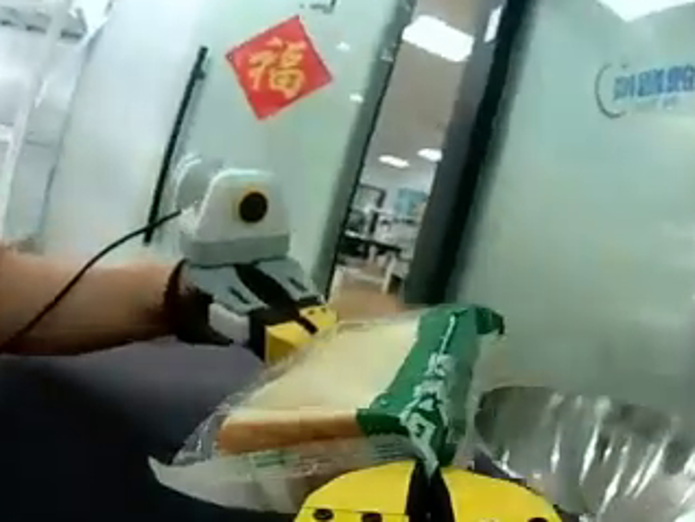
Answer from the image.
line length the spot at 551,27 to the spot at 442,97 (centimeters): 100.5
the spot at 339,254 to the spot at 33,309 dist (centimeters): 152.6
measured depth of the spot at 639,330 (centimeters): 46.9
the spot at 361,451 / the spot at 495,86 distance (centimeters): 91.2
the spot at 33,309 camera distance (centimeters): 34.8
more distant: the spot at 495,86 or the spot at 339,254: spot at 339,254
